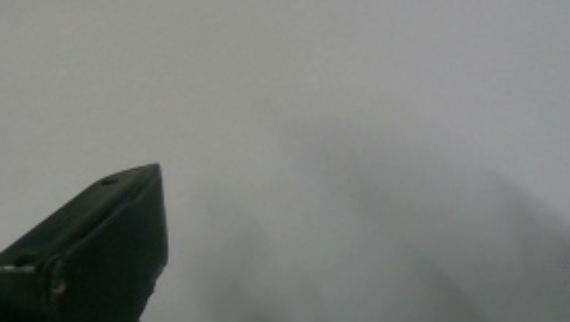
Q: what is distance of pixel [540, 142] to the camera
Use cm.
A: 14.3 centimeters
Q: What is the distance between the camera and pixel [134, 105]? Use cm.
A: 17.4 centimeters
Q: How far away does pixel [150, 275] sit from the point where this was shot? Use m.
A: 0.084 meters
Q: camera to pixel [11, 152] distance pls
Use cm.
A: 16.9 centimeters
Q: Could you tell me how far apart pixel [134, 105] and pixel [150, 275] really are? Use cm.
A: 10.5 centimeters
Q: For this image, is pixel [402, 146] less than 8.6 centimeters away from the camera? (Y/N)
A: N
